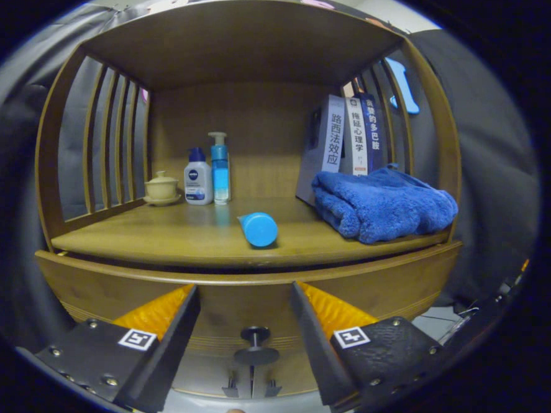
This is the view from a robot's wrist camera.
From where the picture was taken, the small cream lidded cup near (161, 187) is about forty centimetres away.
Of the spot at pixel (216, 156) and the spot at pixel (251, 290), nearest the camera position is the spot at pixel (251, 290).
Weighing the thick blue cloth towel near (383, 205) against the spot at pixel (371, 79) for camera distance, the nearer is the thick blue cloth towel near (383, 205).
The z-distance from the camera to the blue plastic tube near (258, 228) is eighteen centimetres.
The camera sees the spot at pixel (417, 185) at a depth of twenty-five centimetres.
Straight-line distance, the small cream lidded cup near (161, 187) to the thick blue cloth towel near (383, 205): forty-two centimetres.
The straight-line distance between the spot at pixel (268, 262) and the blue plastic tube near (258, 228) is four centimetres.
